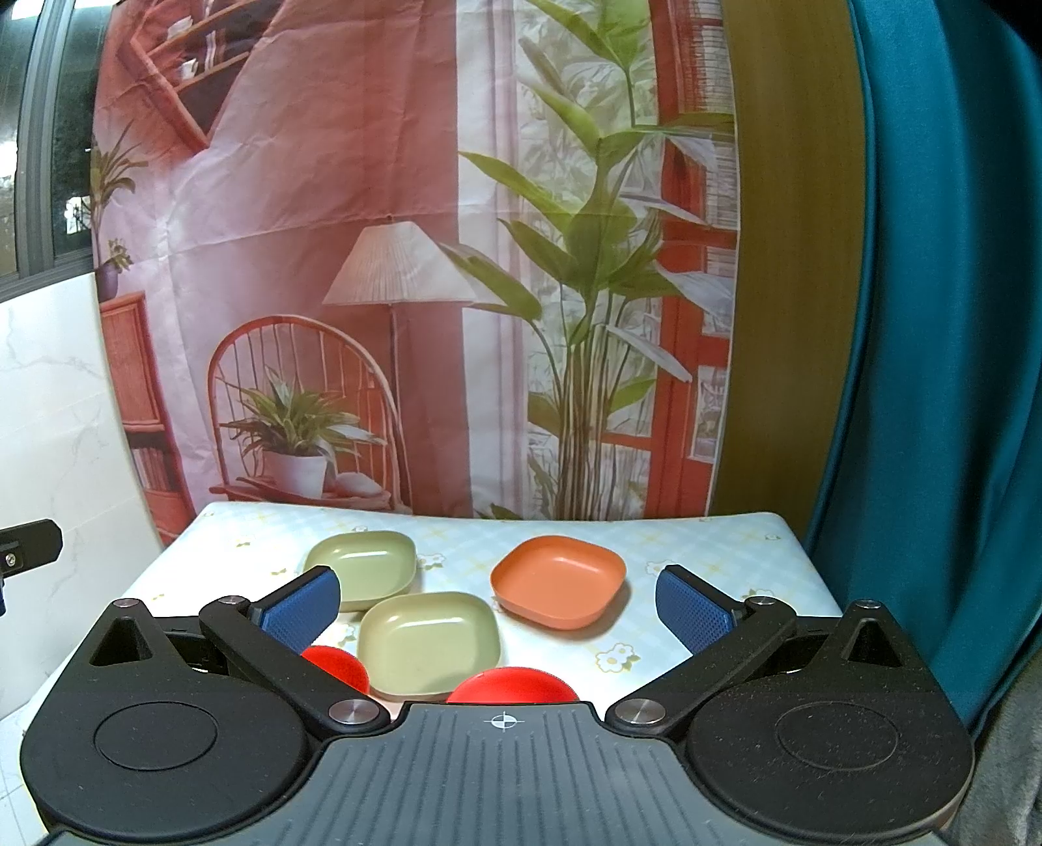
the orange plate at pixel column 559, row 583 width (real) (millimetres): 137
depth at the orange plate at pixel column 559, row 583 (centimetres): 56.9
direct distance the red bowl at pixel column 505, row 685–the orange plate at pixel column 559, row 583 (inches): 8.0
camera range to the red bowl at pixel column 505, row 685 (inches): 15.0
